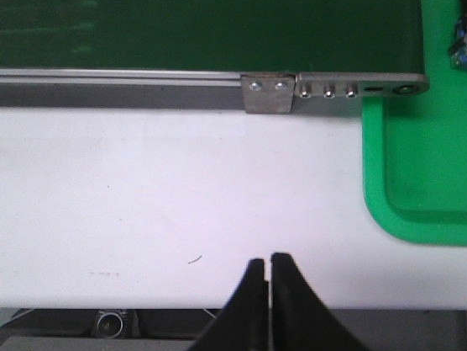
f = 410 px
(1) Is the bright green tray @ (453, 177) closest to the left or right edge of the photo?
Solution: right
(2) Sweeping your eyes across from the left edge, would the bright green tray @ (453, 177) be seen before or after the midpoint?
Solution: after
